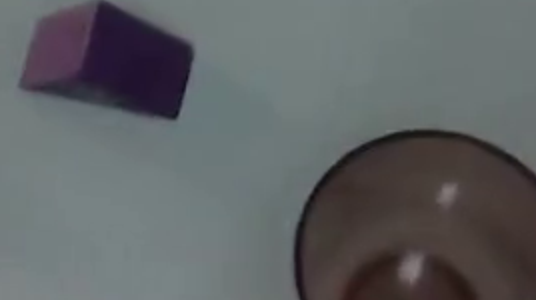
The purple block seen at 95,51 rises 3 centimetres from the table.
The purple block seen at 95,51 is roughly 3 centimetres across.
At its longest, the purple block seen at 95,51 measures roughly 6 centimetres.
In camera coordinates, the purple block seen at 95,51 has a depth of 40 centimetres.
